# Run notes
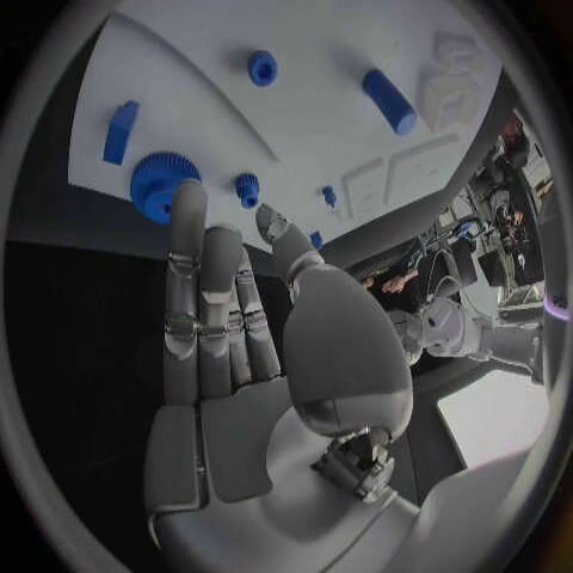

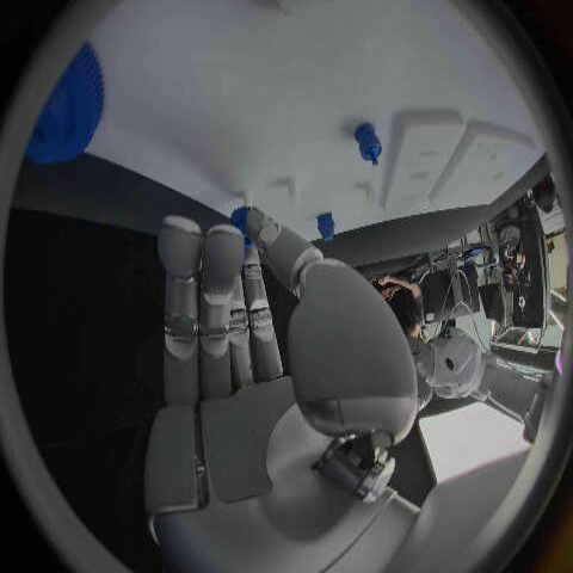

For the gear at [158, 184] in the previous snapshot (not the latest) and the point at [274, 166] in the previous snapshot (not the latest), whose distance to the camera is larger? the point at [274, 166] in the previous snapshot (not the latest)
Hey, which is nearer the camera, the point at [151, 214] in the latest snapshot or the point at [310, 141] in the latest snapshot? the point at [310, 141] in the latest snapshot
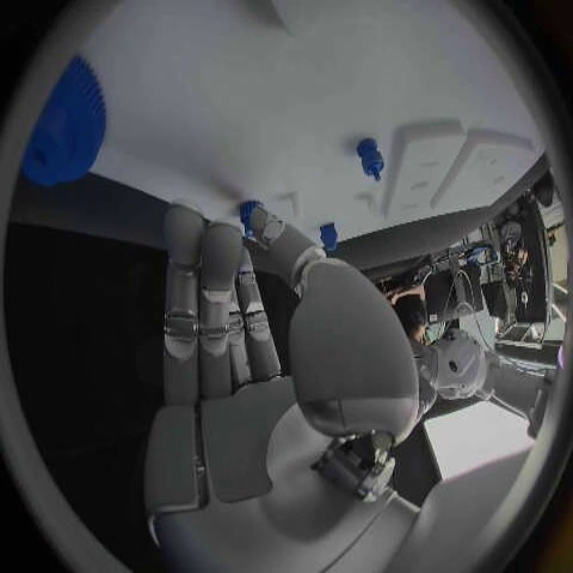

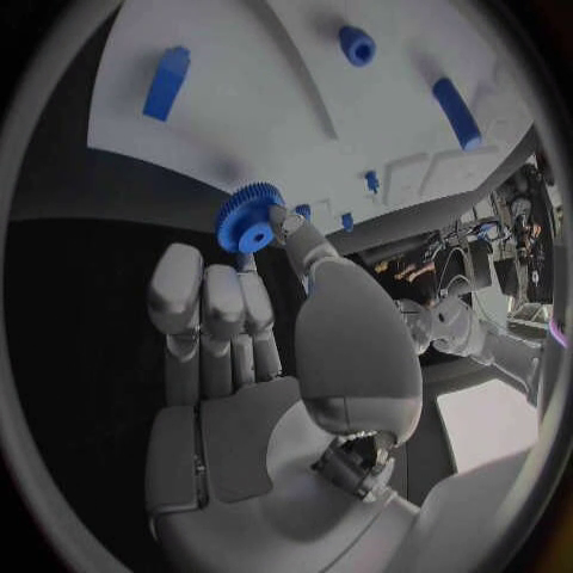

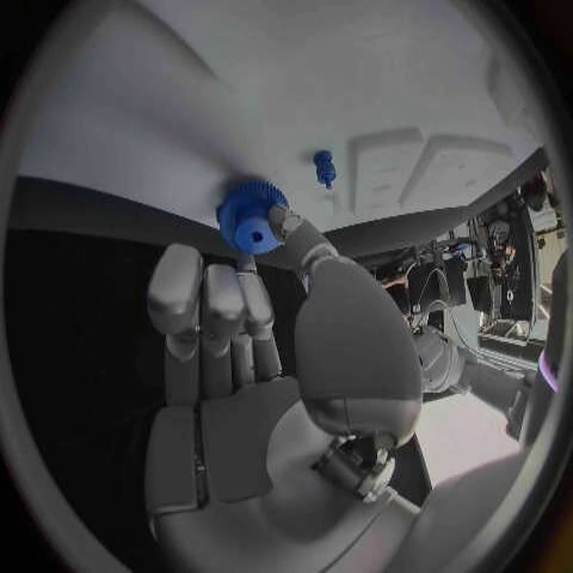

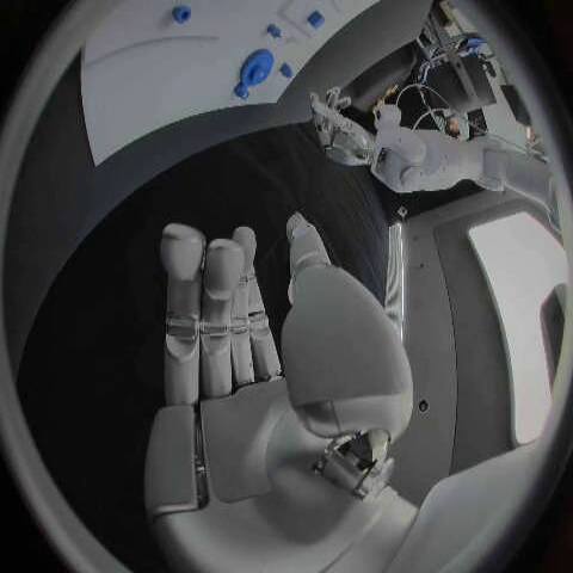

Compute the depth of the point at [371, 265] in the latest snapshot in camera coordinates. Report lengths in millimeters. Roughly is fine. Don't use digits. one thousand six hundred thirty-three millimetres
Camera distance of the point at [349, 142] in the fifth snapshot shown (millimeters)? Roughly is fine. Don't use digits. eighty-eight millimetres
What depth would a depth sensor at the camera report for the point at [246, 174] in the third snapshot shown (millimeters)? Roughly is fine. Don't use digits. ninety-eight millimetres
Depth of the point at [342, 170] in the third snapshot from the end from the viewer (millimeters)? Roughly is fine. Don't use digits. one hundred fifty-one millimetres
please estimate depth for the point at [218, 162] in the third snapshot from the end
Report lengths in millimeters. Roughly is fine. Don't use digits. one hundred fourteen millimetres
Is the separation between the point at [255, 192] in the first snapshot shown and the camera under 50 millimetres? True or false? false
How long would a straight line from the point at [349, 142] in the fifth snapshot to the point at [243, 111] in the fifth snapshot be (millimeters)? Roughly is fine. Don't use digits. seventy millimetres
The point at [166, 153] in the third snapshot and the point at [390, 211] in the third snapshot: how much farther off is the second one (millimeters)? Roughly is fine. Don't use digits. eighty-five millimetres
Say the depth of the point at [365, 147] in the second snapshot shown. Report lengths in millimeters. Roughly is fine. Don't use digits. seventy-six millimetres
